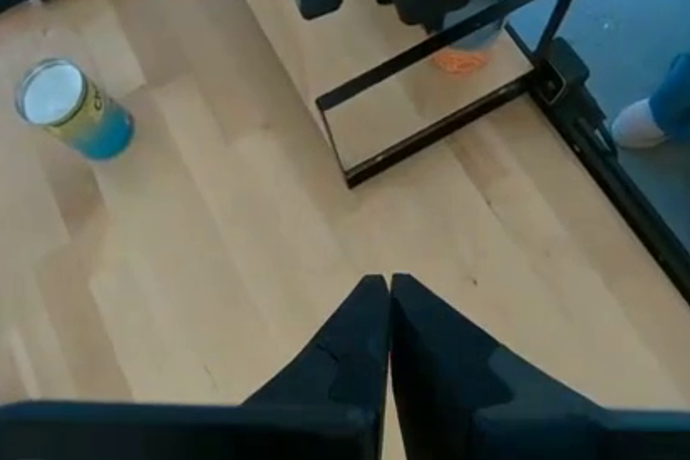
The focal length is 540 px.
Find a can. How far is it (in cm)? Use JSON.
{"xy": [62, 102], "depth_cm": 48.8}
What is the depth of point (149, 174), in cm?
56.5
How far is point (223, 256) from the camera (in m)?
0.528
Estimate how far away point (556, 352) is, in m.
0.463
